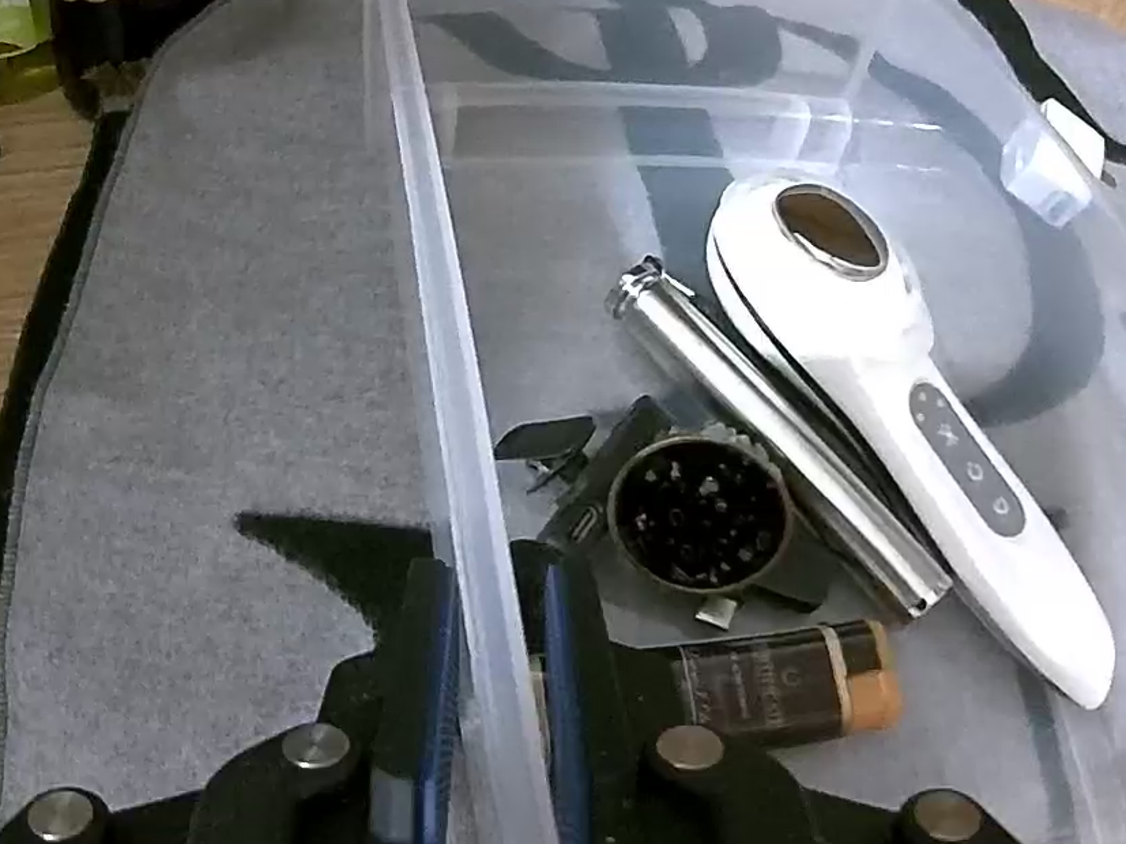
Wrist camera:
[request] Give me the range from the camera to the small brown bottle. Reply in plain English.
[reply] 5.7 in or so.
